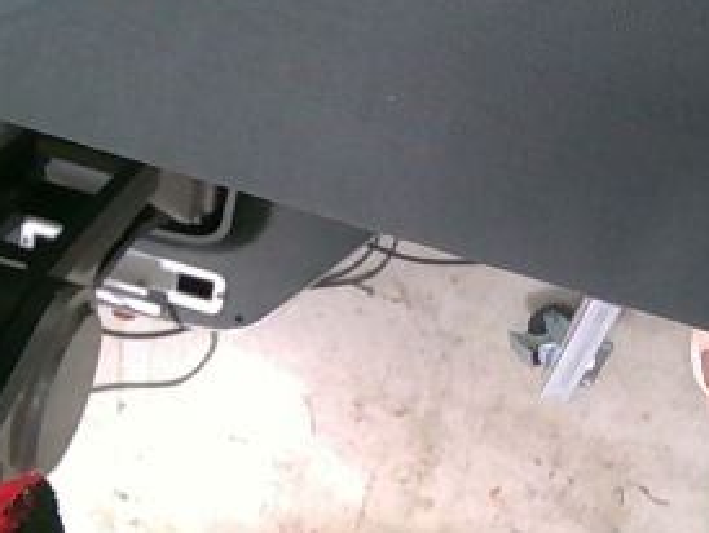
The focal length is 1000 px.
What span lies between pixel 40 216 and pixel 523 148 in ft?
2.136

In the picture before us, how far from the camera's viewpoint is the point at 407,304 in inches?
57.72

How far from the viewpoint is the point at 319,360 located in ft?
5.144

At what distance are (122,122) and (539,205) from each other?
4.01 inches

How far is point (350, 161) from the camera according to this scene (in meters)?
0.241

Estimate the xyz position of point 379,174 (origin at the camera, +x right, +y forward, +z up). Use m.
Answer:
(0.006, 0.242, 0.022)

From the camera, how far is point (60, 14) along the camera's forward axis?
0.752 feet

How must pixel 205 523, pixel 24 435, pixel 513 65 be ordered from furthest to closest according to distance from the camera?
pixel 205 523, pixel 24 435, pixel 513 65

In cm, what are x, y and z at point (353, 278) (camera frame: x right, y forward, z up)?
(0.1, 145.3, -1.7)

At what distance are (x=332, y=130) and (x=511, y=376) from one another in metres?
1.327

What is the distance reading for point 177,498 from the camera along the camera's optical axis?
1836mm

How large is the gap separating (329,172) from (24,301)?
1.147ft

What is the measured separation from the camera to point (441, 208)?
24.6 cm

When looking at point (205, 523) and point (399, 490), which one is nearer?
point (399, 490)

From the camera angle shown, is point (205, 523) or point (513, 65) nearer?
point (513, 65)

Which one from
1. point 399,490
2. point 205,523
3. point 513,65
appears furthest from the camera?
point 205,523

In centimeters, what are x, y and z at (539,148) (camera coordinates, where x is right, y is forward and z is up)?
(4.3, 23.0, 2.7)

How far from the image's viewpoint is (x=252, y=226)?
3.206 ft

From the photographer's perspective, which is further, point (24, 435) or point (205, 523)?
point (205, 523)

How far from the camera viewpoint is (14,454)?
1.696 feet

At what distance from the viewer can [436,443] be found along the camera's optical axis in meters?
1.644

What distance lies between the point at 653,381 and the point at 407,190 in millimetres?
1334

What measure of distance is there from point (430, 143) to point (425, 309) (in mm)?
1240
